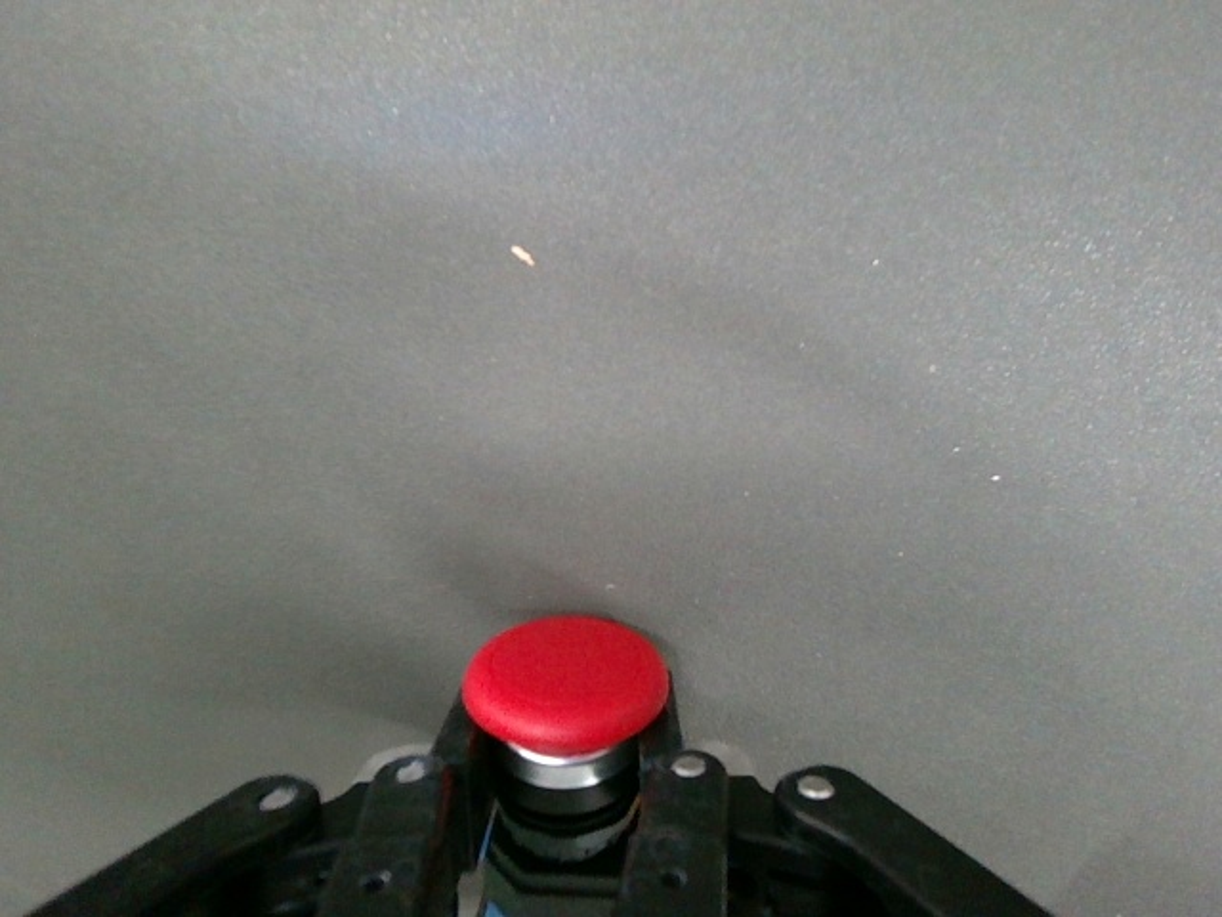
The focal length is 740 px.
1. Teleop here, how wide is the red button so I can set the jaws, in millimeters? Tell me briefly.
Approximately 37 mm.
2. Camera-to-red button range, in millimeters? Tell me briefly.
131 mm.
